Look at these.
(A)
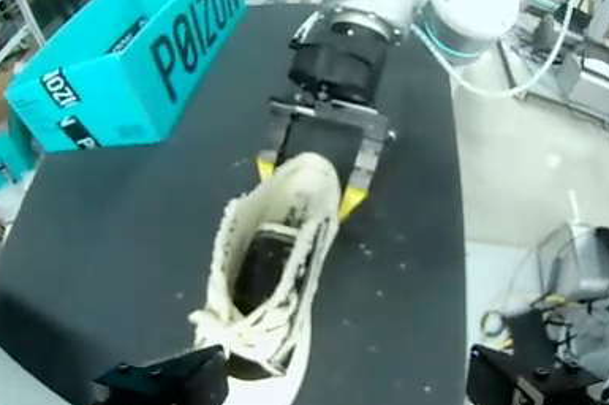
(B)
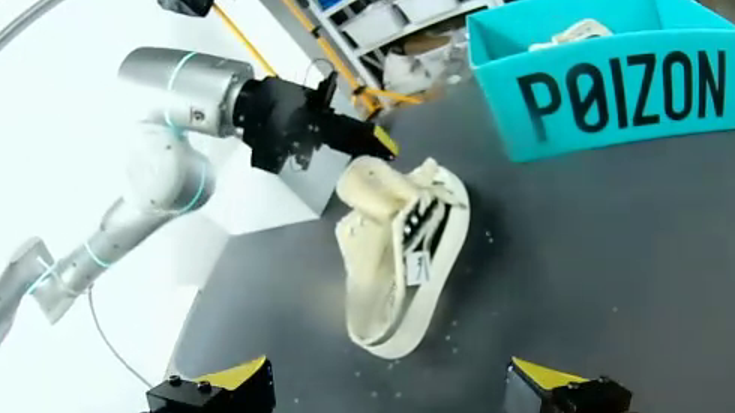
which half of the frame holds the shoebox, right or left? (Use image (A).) Left.
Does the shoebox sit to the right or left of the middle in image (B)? Right.
